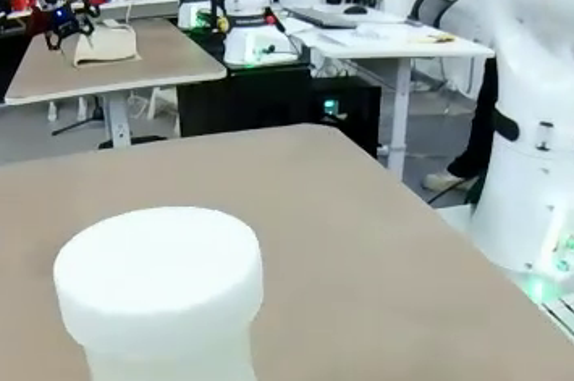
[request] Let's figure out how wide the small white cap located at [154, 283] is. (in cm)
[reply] 4.8
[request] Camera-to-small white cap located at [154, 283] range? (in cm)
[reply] 13.2
